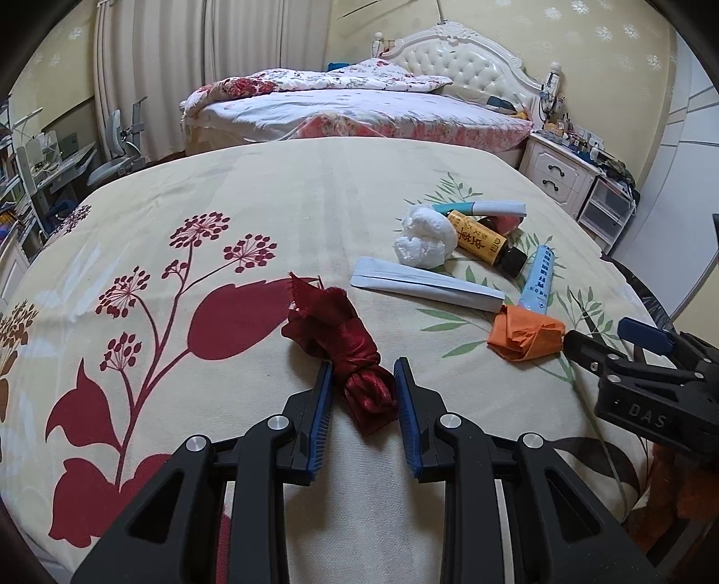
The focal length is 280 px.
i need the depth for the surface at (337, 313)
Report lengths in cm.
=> The depth is 11.2 centimeters.
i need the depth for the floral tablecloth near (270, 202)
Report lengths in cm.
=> The depth is 23.1 centimeters.
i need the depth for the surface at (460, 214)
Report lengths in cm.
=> The depth is 19.6 centimeters.
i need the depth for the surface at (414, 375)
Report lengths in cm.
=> The depth is 13.1 centimeters.
